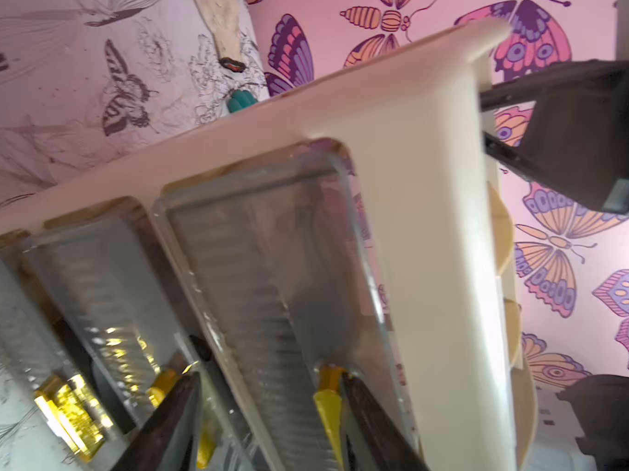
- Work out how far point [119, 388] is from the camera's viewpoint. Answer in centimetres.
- 14.2 centimetres
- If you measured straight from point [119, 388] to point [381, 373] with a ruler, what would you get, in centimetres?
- 12.4 centimetres
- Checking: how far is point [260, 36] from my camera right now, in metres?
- 0.617 metres
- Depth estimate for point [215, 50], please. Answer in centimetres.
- 43.6 centimetres
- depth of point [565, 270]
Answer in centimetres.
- 66.6 centimetres
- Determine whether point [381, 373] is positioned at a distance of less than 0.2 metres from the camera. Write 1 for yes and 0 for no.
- 1
